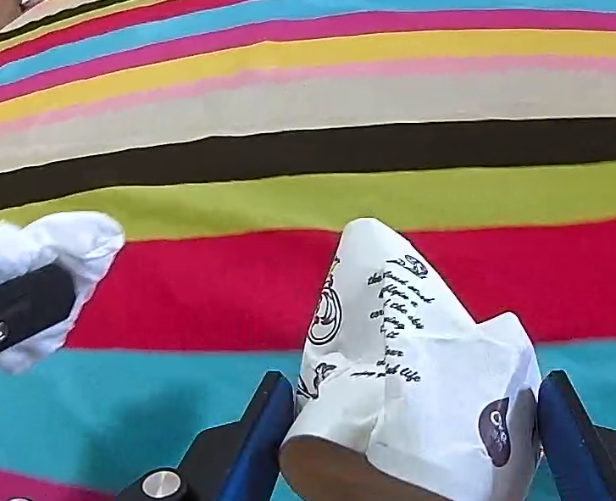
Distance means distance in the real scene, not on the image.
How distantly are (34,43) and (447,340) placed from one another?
686mm

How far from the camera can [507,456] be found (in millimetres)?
89

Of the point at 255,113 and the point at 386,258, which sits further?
the point at 255,113

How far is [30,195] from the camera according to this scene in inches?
12.90

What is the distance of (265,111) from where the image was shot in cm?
32.9

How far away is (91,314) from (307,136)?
15.6 centimetres

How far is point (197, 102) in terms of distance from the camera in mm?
357

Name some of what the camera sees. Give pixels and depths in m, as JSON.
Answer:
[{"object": "crushed paper cup", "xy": [412, 383], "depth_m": 0.092}, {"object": "tissue", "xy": [47, 252], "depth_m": 0.155}]

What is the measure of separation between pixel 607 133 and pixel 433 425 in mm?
242

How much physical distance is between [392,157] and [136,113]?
20.6 cm

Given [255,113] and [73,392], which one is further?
[255,113]

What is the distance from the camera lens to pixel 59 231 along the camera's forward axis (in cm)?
16.2

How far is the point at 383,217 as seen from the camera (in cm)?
24.3

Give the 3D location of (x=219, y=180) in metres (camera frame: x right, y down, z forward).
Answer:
(-0.050, -0.039, 0.288)

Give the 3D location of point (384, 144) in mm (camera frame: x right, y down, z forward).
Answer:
(41, -58, 281)

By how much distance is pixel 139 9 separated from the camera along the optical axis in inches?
21.66

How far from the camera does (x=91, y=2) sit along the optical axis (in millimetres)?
645

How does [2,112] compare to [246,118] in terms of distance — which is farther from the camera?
[2,112]
